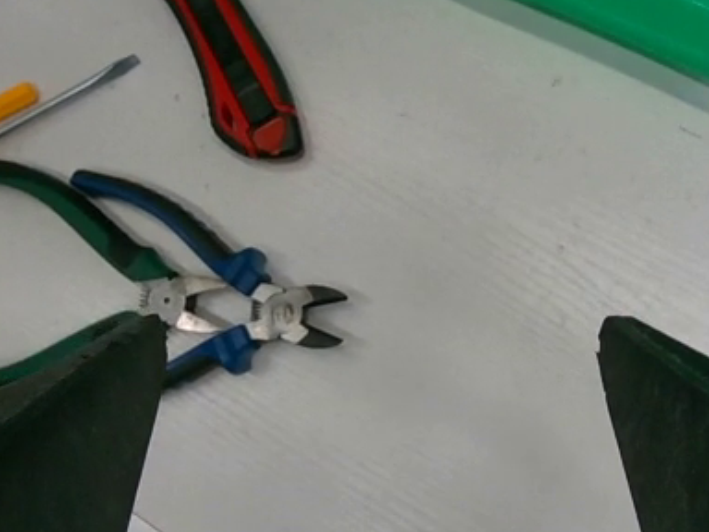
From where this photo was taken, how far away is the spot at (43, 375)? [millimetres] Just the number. 114
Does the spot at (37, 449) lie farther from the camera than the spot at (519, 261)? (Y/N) N
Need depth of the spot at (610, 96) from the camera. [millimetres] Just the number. 318
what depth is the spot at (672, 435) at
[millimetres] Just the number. 111
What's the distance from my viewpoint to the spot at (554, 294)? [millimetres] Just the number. 311
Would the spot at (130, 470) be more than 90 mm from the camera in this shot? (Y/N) Y
